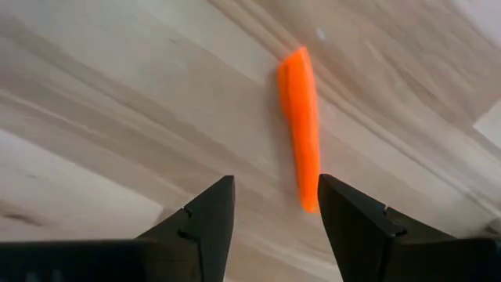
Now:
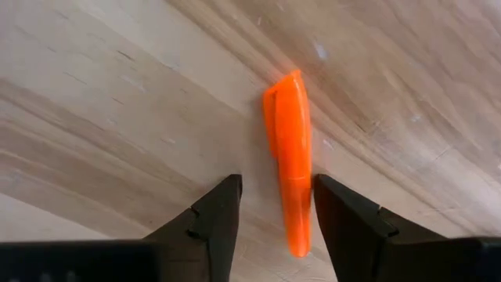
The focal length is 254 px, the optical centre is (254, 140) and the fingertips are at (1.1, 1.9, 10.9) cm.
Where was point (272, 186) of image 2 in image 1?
[286, 148]
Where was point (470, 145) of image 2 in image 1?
[444, 106]
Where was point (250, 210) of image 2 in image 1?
[268, 171]
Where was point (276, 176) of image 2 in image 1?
[290, 140]
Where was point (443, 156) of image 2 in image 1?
[425, 118]
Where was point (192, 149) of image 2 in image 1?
[222, 117]
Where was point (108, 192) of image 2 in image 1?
[157, 159]
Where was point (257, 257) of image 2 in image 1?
[275, 215]
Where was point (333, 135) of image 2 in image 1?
[334, 102]
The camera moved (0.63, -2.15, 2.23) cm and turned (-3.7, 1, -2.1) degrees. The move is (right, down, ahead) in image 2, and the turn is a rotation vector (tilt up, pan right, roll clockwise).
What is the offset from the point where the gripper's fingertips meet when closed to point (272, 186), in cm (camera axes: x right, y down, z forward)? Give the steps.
Match in image 1: (286, 148)
Lens distortion: small
Corrected for the turn = (286, 148) rotated by (3.7, -1, 2.1) degrees = (281, 133)
Shift in y = 133 - 186 = -53 px
Pixels from centre = 133 - 140 = -7 px
Depth = (focal length × move down - pixels from centre × move ahead) / shift = (254 × (-2.15) - (-7) × 2.23) / (-53) = (-546.1 - (-15.61)) / (-53) = -530.49 / (-53) = 10.0 cm
Right of the camera = (x - centre x) × depth / focal length = (272 - 254) × 10.0 / 254 = 0.7 cm
Down from the camera = (y - centre y) × depth / focal length = (186 - 140) × 10.0 / 254 = 1.8 cm
Offset = (right, down, depth) - fingertips = (0.7, 1.8, 10.0) - (1.1, 1.9, 10.9) = (-0.4, -0.1, -0.9) cm
Between the fingers? yes
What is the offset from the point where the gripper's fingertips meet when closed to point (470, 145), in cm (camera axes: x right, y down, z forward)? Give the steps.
Match in image 1: (444, 106)
Lens distortion: small
Corrected for the turn = (444, 106) rotated by (3.7, -1, 2.1) degrees = (440, 97)
Shift in y = 97 - 145 = -48 px
Pixels from centre = 97 - 140 = -43 px
Depth = (focal length × move down - pixels from centre × move ahead) / shift = (254 × (-2.15) - (-43) × 2.23) / (-48) = (-546.1 - (-95.89)) / (-48) = -450.21 / (-48) = 9.4 cm
Right of the camera = (x - centre x) × depth / focal length = (470 - 254) × 9.4 / 254 = 8.0 cm
Down from the camera = (y - centre y) × depth / focal length = (145 - 140) × 9.4 / 254 = 0.2 cm
Offset = (right, down, depth) - fingertips = (8.0, 0.2, 9.4) - (1.1, 1.9, 10.9) = (6.9, -1.7, -1.5) cm
Between the fingers? no
